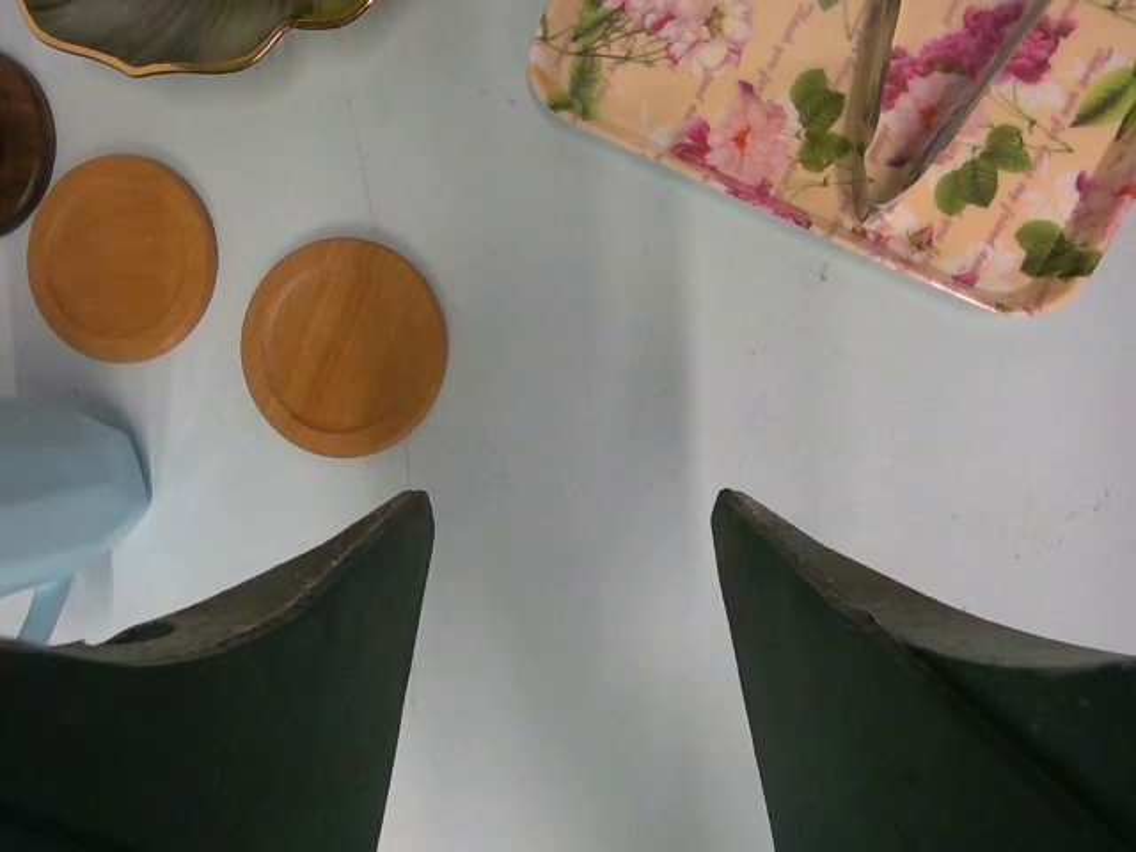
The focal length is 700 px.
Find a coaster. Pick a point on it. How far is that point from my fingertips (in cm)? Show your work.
Where the fingertips would meet: pixel (570, 509), depth ≈ 14.9 cm
Coaster: pixel (345, 347), depth ≈ 28.2 cm
Forward = object depth − fingertip depth = 28.2 − 14.9 = 13.3 cm
Right of the fingertips ≈ -9.3 cm
Down from the fingertips ≈ -5.1 cm
Distance = √(forward² + right² + down²) = √(13.3² + (-9.3)² + (-5.1)²) = 17.0 cm
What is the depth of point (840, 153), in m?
0.25
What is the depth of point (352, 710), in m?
0.10
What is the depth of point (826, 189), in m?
0.25
